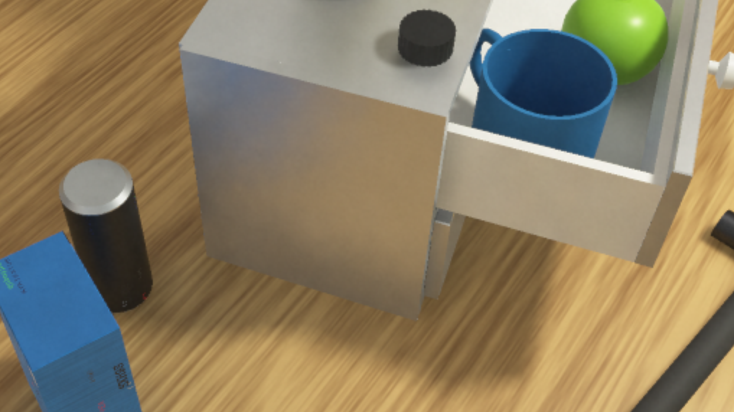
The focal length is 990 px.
Check whether the distance from the camera to the mug at (542, 88) is below 100 centimetres.
a. Yes
b. No
a.
What's the camera depth reading for the can at (107, 231)?
a. 70.5 centimetres
b. 32.2 centimetres
a.
Is the spot at pixel (542, 25) or is the spot at pixel (149, 45) the farther one from the camera?
a. the spot at pixel (149, 45)
b. the spot at pixel (542, 25)
a.
Give me the range from the camera to the spot at pixel (372, 383).
a. 49.9 centimetres
b. 179.0 centimetres
c. 76.3 centimetres
d. 116.9 centimetres
c.
How far is the spot at pixel (306, 231) from where the picture was taken?
a. 165.7 centimetres
b. 75.7 centimetres
c. 34.6 centimetres
b.
What distance is there between the mug at (542, 88) and the can at (107, 231)?
a. 33.9 centimetres
b. 48.0 centimetres
c. 95.9 centimetres
d. 67.8 centimetres
a.
how far away is the spot at pixel (319, 211) from the camera in this shot
a. 139.8 centimetres
b. 73.3 centimetres
b.
